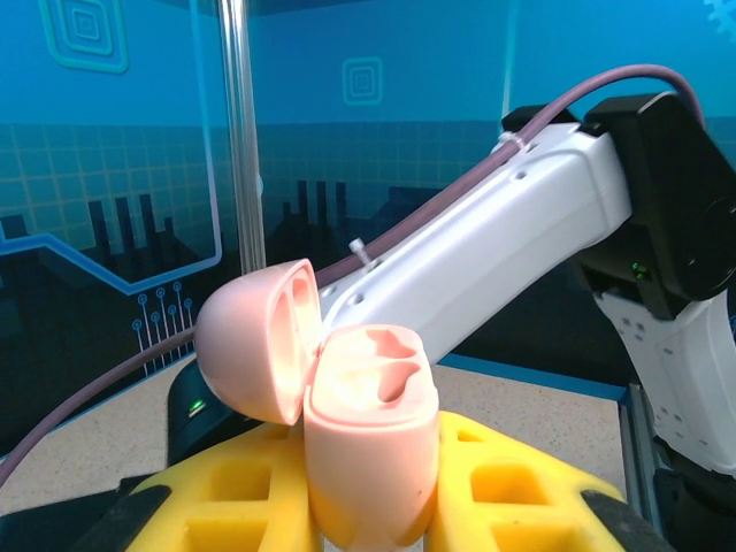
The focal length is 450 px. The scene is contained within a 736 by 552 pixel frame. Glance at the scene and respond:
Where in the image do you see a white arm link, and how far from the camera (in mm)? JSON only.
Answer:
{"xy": [495, 242], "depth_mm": 196}

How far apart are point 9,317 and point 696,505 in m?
0.792

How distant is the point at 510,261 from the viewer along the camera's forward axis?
20.2 centimetres

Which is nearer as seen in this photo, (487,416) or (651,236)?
(651,236)

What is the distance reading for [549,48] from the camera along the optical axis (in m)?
0.636

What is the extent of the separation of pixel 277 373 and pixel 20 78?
2.286 ft

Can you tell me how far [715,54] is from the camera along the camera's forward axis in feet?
1.843

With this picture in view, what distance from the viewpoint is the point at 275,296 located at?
0.226 ft

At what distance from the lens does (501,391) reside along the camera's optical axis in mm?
693

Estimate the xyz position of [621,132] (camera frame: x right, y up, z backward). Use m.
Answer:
(0.112, 0.063, -0.195)

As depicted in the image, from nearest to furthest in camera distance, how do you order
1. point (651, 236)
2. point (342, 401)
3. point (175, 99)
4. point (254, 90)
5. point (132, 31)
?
point (342, 401), point (651, 236), point (132, 31), point (175, 99), point (254, 90)

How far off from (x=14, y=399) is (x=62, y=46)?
1.557 feet

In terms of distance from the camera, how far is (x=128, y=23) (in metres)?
0.669

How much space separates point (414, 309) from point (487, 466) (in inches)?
4.81

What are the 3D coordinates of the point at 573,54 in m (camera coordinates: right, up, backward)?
(0.290, 0.311, -0.625)

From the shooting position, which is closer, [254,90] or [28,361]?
[28,361]

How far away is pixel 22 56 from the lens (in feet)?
1.816

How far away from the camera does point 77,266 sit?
64.4 centimetres
